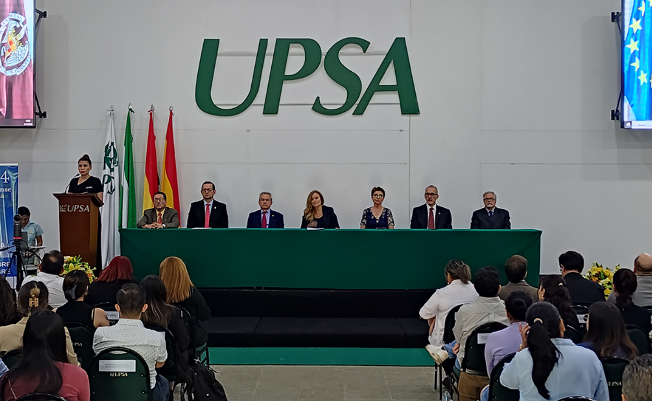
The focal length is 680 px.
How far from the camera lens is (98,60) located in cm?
963

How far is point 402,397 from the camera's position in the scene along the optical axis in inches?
215

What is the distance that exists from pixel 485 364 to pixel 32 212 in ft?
24.6

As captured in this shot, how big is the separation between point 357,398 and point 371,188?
172 inches

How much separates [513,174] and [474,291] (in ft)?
15.0

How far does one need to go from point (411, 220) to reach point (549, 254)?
203cm

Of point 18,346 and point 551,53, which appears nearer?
point 18,346

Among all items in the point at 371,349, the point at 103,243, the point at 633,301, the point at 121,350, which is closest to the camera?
the point at 121,350

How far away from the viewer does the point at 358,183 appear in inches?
372

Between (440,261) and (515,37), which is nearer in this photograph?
(440,261)

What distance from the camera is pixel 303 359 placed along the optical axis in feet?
21.5

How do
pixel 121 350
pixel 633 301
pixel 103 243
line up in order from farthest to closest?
pixel 103 243, pixel 633 301, pixel 121 350

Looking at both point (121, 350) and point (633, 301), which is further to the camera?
point (633, 301)

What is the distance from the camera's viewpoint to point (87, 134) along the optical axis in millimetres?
9636

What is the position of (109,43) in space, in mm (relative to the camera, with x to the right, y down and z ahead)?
(-2948, -2148, 9623)

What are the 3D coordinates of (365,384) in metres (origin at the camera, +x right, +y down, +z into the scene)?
(0.34, 1.58, 5.84)

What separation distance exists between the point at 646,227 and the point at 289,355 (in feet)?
18.1

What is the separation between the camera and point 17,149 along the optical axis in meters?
9.71

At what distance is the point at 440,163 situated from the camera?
369 inches

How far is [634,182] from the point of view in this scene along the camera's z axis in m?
9.16

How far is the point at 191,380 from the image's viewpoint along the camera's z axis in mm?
4706

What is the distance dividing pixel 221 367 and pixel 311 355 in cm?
85

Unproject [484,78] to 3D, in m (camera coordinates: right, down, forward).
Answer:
(2.18, -1.69, 9.30)
